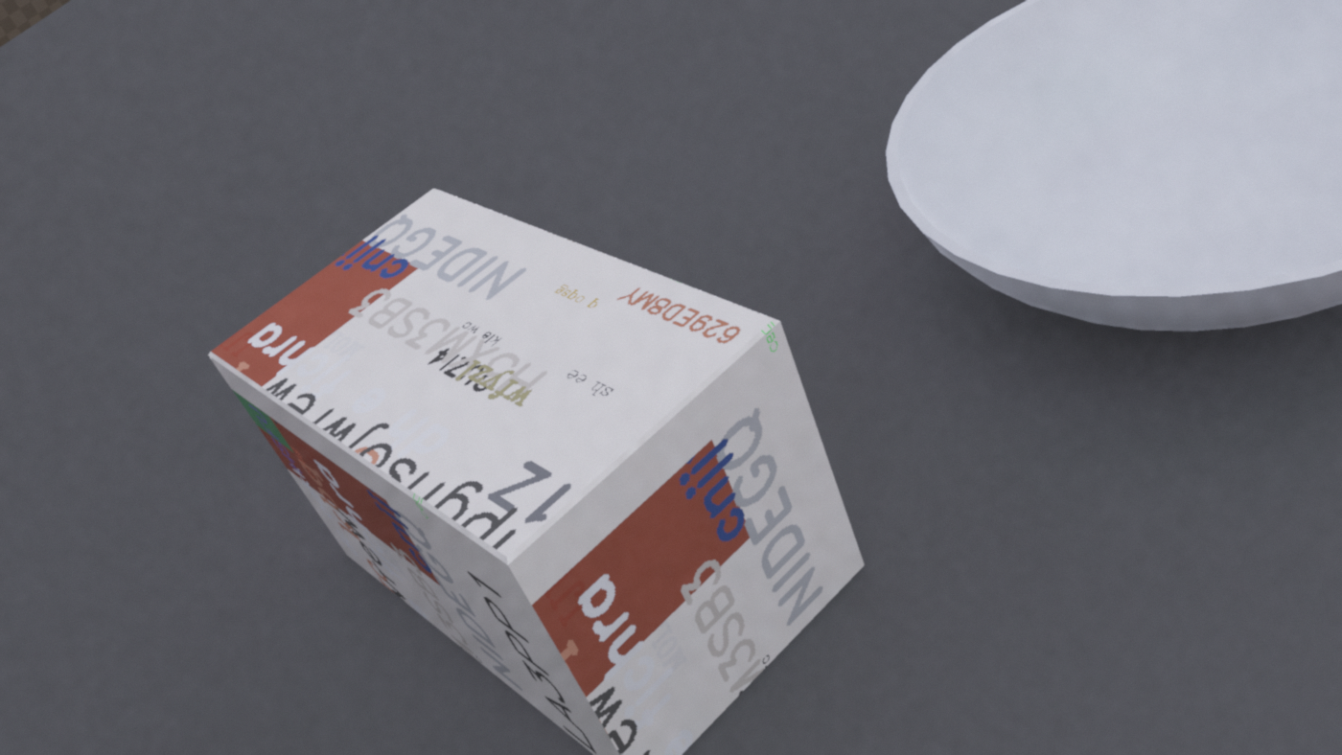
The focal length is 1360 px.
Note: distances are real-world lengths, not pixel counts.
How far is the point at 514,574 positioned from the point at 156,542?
202 mm

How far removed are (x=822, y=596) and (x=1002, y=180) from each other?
142mm

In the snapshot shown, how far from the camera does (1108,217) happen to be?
1.180 ft

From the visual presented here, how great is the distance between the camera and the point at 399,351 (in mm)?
291

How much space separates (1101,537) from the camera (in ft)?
0.941

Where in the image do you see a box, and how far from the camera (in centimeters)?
[556,464], 24.6 centimeters

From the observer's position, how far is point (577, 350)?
0.886ft

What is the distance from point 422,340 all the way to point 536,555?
0.245ft

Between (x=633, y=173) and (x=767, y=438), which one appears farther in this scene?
(x=633, y=173)

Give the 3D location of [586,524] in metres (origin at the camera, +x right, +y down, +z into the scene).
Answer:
(-0.015, 0.026, 0.240)

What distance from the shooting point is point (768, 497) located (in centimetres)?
27.1

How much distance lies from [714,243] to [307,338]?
150 millimetres

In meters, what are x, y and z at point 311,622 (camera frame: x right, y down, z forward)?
(-0.092, 0.062, 0.346)

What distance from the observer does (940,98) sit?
0.377 meters

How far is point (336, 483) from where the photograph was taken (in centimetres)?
30.1

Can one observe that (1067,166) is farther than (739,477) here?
Yes

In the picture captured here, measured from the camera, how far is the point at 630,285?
282 millimetres

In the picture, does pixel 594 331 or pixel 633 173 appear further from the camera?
pixel 633 173
